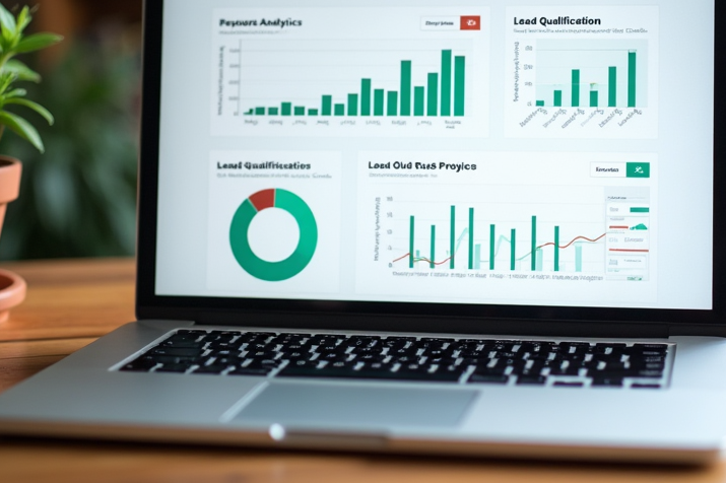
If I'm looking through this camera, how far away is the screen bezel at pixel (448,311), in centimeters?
The screen bezel at pixel (448,311) sits about 79.1 centimeters away.
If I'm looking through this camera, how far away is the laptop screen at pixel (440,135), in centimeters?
The laptop screen at pixel (440,135) sits about 81.0 centimeters away.
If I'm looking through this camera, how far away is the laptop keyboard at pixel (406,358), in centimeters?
The laptop keyboard at pixel (406,358) sits about 74.1 centimeters away.
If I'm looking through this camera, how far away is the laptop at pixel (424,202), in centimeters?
The laptop at pixel (424,202) sits about 80.6 centimeters away.
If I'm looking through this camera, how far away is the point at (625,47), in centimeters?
The point at (625,47) sits about 79.8 centimeters away.
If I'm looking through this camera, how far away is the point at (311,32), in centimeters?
The point at (311,32) sits about 82.5 centimeters away.
